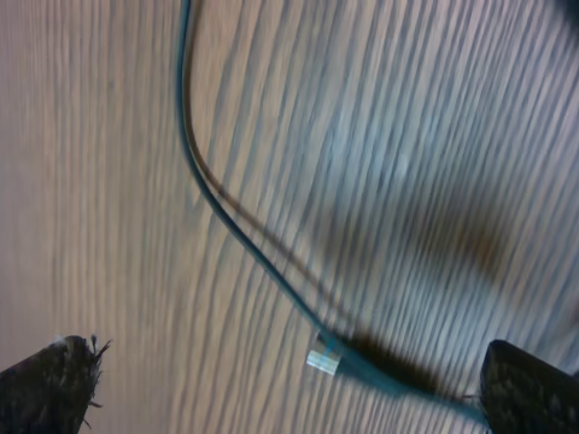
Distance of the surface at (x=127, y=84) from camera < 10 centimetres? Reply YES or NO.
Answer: NO
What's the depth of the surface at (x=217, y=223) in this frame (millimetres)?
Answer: 185 millimetres
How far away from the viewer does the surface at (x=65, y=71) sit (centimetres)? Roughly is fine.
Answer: 22 centimetres
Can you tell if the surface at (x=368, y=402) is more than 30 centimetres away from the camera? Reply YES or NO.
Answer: NO
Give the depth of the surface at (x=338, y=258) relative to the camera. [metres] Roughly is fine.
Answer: 0.16 metres
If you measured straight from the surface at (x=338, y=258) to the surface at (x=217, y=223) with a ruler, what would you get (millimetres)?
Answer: 62 millimetres
